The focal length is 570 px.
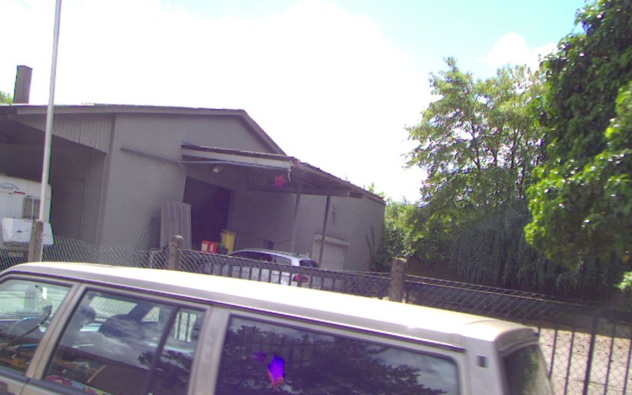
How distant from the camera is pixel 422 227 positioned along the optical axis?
110 feet

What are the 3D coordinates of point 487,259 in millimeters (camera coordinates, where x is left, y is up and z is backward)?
(-8542, -3024, -29265)

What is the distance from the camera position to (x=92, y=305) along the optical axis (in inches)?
103

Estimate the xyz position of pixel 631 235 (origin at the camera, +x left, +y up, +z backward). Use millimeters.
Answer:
(-2677, -334, -5122)

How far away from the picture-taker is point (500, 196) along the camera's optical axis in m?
33.6

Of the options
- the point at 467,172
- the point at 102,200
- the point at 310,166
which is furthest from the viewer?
the point at 467,172

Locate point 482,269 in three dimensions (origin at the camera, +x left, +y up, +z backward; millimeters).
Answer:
(-8239, -3542, -29029)

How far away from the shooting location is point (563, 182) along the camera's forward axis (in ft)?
16.6

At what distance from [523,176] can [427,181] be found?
581cm

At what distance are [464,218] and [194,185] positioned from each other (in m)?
17.2

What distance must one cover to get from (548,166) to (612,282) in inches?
910

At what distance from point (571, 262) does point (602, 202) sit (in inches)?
39.0

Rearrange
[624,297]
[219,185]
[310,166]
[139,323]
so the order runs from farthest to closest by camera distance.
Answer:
[624,297] → [219,185] → [310,166] → [139,323]

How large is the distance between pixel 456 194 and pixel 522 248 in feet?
20.4

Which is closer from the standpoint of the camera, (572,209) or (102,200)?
(572,209)

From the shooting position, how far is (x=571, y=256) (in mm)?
6263

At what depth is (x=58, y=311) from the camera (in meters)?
2.41

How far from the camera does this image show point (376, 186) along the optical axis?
133ft

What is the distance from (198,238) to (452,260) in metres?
15.4

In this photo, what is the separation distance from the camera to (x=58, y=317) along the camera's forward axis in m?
2.48

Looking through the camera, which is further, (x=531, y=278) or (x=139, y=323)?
(x=531, y=278)

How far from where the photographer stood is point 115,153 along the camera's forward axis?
17.2m

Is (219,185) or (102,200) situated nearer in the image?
(102,200)
